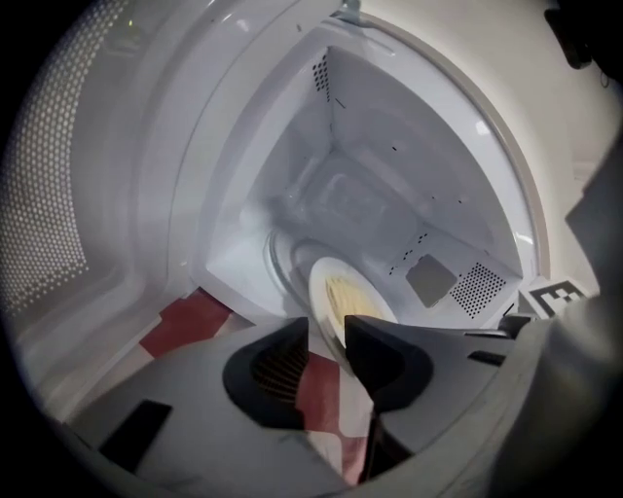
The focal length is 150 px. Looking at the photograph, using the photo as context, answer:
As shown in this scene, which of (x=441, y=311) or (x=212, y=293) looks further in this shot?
(x=441, y=311)

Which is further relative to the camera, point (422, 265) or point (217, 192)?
point (422, 265)

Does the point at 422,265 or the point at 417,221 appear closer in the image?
the point at 422,265

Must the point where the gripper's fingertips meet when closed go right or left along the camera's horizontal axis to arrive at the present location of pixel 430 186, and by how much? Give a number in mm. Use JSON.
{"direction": "right", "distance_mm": 163}

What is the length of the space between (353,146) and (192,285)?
0.941 ft

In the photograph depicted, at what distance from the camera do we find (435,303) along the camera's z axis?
183 millimetres

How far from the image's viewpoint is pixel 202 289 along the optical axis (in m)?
0.115

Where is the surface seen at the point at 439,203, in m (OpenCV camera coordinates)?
(0.202, -0.071, 0.199)

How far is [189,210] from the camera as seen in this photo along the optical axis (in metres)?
0.062

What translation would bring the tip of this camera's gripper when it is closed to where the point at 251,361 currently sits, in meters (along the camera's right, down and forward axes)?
(-0.036, -0.004, -0.060)

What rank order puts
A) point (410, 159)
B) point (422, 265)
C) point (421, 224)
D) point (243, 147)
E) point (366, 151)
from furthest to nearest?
point (421, 224)
point (422, 265)
point (366, 151)
point (410, 159)
point (243, 147)

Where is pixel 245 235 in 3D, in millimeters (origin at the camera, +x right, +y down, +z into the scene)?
(-80, -11, 153)

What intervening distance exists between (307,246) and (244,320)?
5.55 inches

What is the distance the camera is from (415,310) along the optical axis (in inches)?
8.37

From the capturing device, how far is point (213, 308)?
0.114 m

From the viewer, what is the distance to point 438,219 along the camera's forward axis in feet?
0.778

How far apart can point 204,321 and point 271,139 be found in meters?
0.153

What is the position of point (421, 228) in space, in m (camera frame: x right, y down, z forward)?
(0.251, -0.044, 0.312)

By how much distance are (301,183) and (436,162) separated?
229 millimetres

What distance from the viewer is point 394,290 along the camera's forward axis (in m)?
0.294

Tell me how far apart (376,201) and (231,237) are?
0.977 ft

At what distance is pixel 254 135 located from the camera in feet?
0.215

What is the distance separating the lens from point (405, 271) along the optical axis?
300 millimetres

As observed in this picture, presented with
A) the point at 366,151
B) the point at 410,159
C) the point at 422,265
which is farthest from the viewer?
the point at 422,265

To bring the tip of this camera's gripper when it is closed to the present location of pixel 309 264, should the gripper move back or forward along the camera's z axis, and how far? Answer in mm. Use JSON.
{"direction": "forward", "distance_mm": 87}

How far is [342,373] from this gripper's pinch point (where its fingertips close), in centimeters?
10.1
